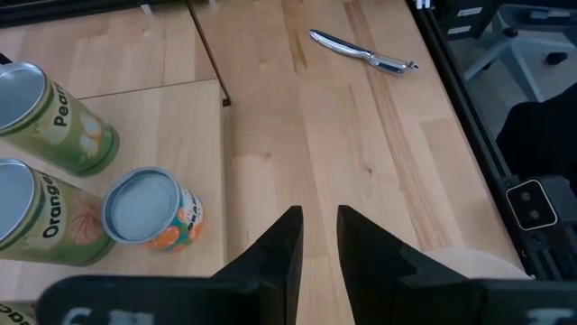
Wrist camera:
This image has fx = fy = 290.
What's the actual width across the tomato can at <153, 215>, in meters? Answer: 0.081 m.
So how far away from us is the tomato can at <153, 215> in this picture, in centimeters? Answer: 23.4 cm.
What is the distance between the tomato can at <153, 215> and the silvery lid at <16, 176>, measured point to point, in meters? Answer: 0.096 m.
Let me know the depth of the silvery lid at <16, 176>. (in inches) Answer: 8.2 in.
